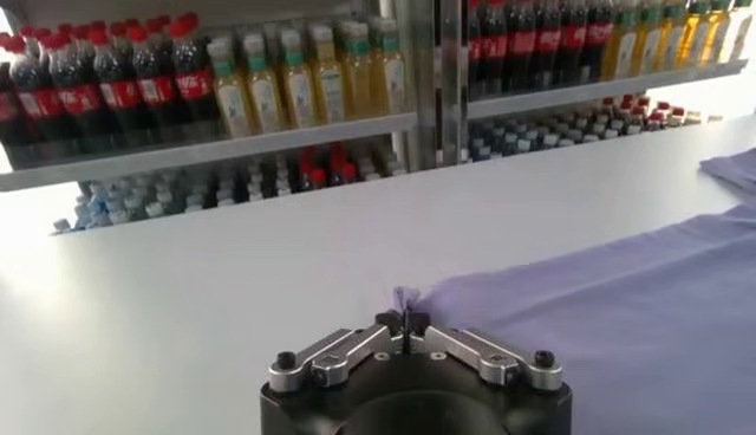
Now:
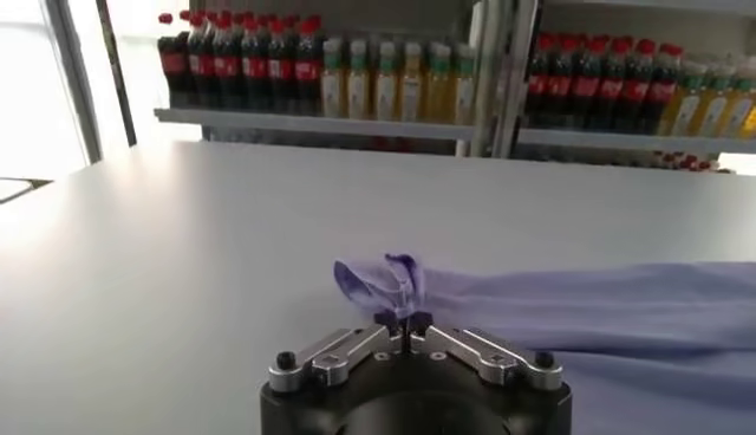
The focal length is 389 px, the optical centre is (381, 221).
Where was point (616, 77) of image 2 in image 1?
[552, 26]
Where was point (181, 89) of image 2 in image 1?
[23, 142]
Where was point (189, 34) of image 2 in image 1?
[10, 65]
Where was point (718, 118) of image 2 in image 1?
[655, 52]
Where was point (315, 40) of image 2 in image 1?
[196, 44]
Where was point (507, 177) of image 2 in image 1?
[518, 189]
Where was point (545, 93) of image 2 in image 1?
[482, 59]
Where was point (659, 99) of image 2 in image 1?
[599, 43]
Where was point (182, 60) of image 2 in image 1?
[11, 103]
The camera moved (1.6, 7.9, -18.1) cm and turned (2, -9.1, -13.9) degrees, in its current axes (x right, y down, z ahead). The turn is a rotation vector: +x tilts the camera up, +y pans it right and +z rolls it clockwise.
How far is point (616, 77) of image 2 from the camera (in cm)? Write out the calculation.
Same point in image 1: (552, 26)
Lens distortion: small
With the camera's turn undone = (552, 26) rotated by (-2, 9.1, 13.9) degrees = (674, 83)
Parallax in x = 674 - 616 = 58 px
Pixels from centre = 674 - 381 = 293 px
Depth = (focal length * move right - pixels from centre * move ahead) / parallax = (389 * 1.6 - 293 * (-18.1)) / 58 = (622.4 - (-5303.3)) / 58 = 5925.7 / 58 = 102.2 cm
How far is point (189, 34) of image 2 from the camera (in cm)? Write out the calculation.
Same point in image 1: (10, 65)
Lens distortion: small
With the camera's turn undone = (10, 65) rotated by (-2, 9.1, 13.9) degrees = (155, 31)
Parallax in x = 155 - 189 = -34 px
Pixels from centre = 155 - 381 = -226 px
Depth = (focal length * move right - pixels from centre * move ahead) / parallax = (389 * 1.6 - (-226) * (-18.1)) / (-34) = (622.4 - 4090.6) / (-34) = -3468.2 / (-34) = 102.0 cm
